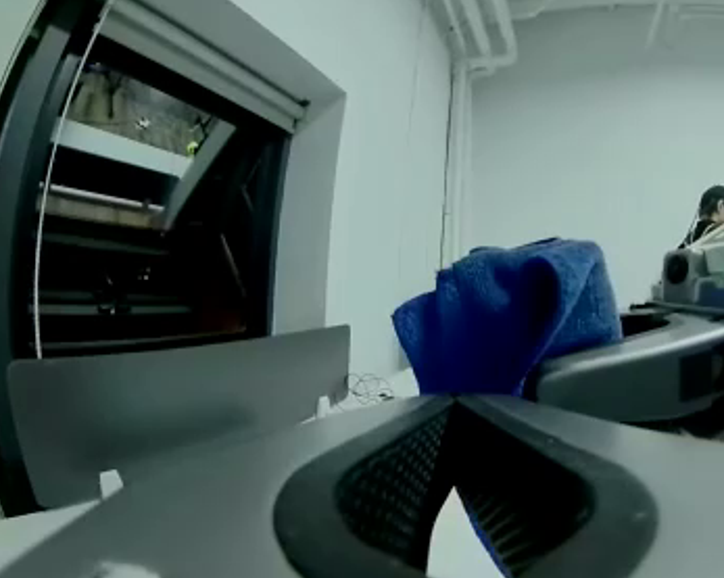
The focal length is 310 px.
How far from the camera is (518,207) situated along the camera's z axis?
185.4cm

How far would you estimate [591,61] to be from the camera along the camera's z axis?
147.8 cm

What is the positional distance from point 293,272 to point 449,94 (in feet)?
5.52

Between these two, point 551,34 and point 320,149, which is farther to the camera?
point 551,34

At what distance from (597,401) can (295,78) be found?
1125mm

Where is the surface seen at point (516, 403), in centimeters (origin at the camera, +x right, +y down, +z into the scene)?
(5.0, 4.1, 9.7)

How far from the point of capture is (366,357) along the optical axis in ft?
4.01

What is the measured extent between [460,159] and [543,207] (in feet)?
2.14

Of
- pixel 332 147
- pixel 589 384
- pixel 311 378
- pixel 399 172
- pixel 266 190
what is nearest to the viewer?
pixel 589 384

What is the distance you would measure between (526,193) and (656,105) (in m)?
1.16

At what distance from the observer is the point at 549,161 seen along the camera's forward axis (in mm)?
1716

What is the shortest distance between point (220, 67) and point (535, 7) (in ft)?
7.07

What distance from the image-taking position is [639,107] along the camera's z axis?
133.5 cm

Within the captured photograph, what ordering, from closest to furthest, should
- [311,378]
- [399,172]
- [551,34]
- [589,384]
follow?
[589,384], [311,378], [399,172], [551,34]

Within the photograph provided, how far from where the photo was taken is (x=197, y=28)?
666 mm

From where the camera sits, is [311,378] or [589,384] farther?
[311,378]

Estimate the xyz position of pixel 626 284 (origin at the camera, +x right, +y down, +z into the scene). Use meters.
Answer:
(1.601, 0.027, 1.494)

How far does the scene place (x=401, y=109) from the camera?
1345 mm

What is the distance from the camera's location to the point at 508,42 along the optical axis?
60.59 inches

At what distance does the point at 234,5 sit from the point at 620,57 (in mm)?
2460

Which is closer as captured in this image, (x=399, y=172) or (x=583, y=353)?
(x=583, y=353)

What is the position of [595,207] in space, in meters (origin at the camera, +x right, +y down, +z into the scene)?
(1.458, -0.493, 1.574)

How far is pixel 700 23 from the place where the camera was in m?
0.93
